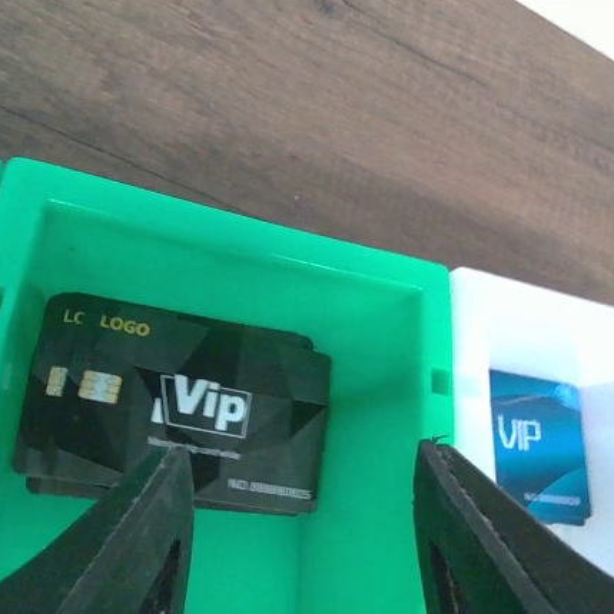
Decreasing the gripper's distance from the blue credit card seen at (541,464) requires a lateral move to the right.
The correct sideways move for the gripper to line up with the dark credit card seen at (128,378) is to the left.
